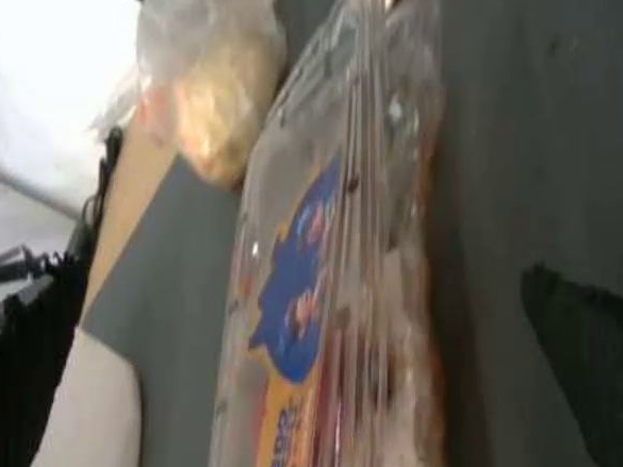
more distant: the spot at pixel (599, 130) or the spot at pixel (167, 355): The spot at pixel (167, 355)
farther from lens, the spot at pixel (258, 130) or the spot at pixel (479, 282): The spot at pixel (258, 130)
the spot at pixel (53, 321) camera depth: 0.106 meters
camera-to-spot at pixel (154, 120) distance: 0.313 meters
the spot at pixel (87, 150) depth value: 0.897 meters
